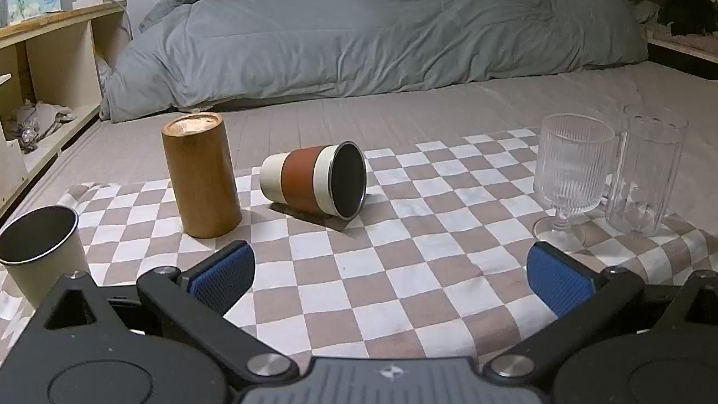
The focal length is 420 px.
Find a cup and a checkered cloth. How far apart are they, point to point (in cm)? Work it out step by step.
Cup: at (316, 180), depth ~ 40.8 cm
Checkered cloth: at (423, 275), depth ~ 35.5 cm
Difference in the image plane ~ 13.2 cm
Depth difference = 40.8 - 35.5 = 5.3 cm
Total distance = sqrt(difference in the image plane**2 + depth difference**2) = sqrt(13.2**2 + 5.3**2) = 14.2 cm
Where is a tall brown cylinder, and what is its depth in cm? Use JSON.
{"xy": [196, 145], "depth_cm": 37.0}
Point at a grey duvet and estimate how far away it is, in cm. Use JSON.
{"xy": [310, 32], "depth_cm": 110.8}
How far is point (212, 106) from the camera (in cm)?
102.5
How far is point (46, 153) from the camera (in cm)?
65.3
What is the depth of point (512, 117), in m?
0.949
